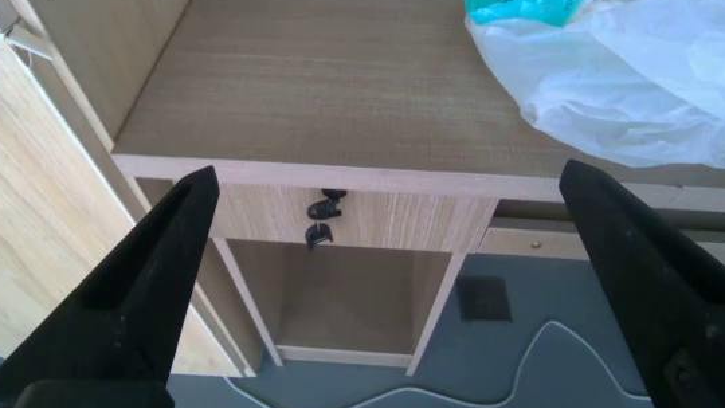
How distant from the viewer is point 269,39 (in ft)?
1.38

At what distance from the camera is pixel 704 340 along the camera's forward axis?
7.7 centimetres

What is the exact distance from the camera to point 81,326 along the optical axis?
0.07m

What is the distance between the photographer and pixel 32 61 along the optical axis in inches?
10.24

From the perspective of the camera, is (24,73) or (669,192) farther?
(669,192)

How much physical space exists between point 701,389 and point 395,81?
13.52 inches

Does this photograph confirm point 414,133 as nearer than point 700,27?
No

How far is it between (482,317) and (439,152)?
0.72m

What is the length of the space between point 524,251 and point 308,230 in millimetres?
225

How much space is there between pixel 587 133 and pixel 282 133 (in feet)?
0.74

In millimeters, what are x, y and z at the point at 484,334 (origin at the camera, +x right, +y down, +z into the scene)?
(260, 282, 948)

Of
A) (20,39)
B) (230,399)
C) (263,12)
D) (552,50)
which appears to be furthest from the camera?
(230,399)

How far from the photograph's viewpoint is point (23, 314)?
24.63 inches

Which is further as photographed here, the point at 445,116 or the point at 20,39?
the point at 445,116

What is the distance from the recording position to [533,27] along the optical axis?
0.32 meters

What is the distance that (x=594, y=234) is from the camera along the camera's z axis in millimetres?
114

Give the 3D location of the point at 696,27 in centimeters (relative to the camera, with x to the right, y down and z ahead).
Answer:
(19.6, -10.4, 26.2)

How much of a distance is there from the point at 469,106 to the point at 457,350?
68.5 centimetres

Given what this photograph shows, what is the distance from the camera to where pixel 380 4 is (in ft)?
1.51

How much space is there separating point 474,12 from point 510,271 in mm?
800

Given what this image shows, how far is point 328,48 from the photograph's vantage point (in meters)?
0.41

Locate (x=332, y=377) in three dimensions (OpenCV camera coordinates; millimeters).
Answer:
(-60, 351, 881)

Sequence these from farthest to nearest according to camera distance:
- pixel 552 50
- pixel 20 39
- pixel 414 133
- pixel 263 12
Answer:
1. pixel 263 12
2. pixel 414 133
3. pixel 552 50
4. pixel 20 39
